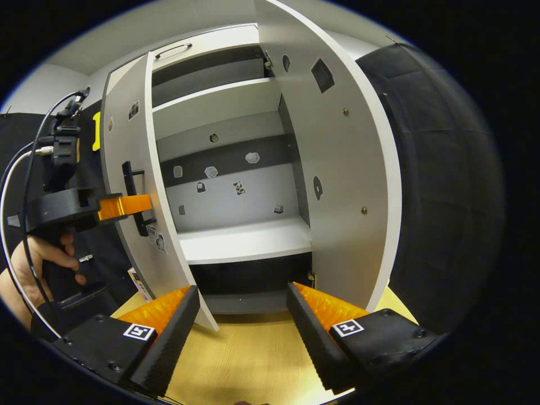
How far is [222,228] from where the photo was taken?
0.62 m

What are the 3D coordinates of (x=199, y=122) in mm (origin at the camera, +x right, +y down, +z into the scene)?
(-237, -327, 543)

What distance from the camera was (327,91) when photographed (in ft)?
0.47

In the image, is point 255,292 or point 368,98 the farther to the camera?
point 255,292

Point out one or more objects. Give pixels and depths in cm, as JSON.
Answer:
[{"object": "handle", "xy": [133, 192], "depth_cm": 18.7}]

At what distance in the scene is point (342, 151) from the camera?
166 millimetres

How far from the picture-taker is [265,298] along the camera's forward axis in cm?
45.3

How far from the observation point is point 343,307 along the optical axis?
9.4 cm

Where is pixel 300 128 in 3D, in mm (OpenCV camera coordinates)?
(58, -147, 291)

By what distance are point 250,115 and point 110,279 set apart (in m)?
1.24

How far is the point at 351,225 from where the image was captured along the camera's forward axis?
18.0cm

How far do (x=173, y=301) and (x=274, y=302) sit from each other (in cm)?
41.4

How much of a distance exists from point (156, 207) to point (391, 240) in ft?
0.83

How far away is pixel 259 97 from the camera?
17.33 inches

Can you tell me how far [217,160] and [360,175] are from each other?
22.00 inches

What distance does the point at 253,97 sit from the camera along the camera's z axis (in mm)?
435

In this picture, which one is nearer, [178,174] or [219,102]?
[219,102]

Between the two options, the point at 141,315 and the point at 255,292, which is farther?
the point at 255,292
